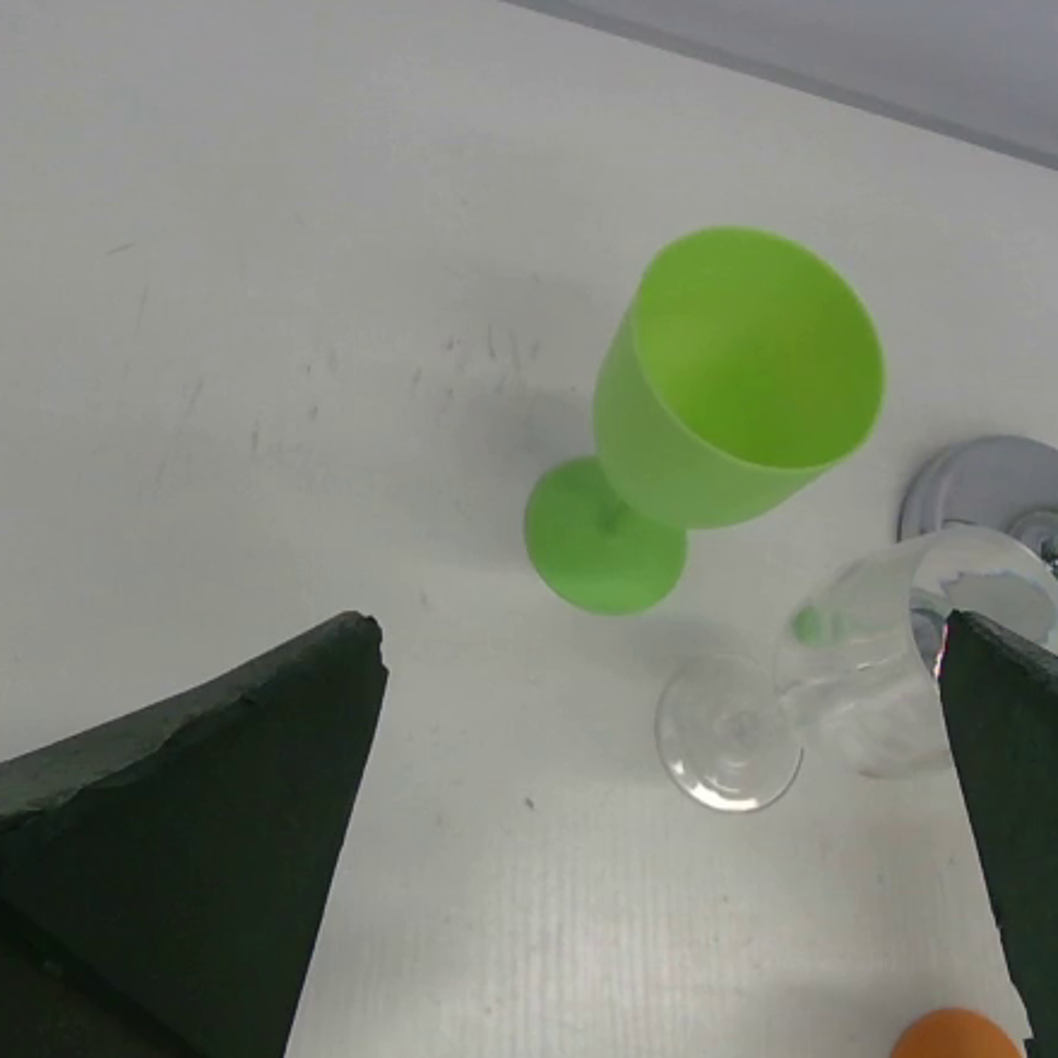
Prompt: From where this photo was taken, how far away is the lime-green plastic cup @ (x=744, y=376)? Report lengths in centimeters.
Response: 34.1

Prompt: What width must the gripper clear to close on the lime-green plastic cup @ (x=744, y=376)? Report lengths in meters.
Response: 0.072

